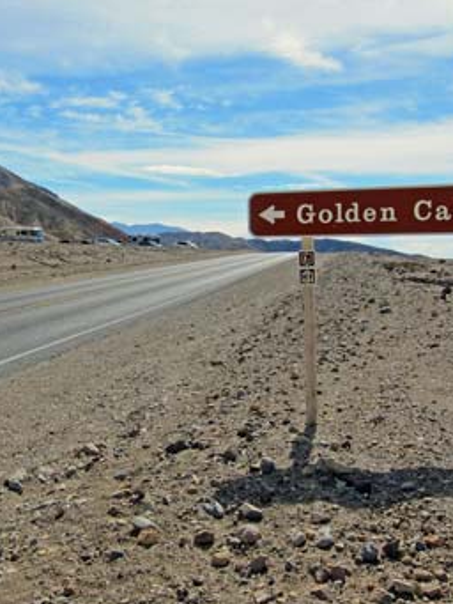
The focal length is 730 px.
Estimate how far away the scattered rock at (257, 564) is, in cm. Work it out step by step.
Edges: (245, 567), (268, 567)
Physical span ≈ 11.0 cm
Span in pixels = 268 - 245 = 23 px
Distance from the camera = focal length · physical span / span in pixels = 730 · 11.0 / 23 = 349.1 cm
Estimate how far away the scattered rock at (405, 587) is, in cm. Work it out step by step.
Edges: (388, 585), (418, 591)
Physical span ≈ 13.3 cm
Span in pixels = √((418 - 388)² + (591 - 585)²) = 31 px
Distance from the camera = focal length · physical span / span in pixels = 730 · 13.3 / 31 = 313.2 cm
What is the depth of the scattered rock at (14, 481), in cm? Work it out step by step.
Edges: (18, 469), (18, 494)
Physical span ≈ 19.5 cm
Span in pixels = 494 - 469 = 25 px
Distance from the camera = focal length · physical span / span in pixels = 730 · 19.5 / 25 = 569.4 cm
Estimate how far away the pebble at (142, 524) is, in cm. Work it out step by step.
Edges: (132, 525), (154, 522)
Physical span ≈ 12.7 cm
Span in pixels = √((154 - 132)² + (525 - 522)²) = 22 px
Distance from the camera = focal length · physical span / span in pixels = 730 · 12.7 / 22 = 421.4 cm
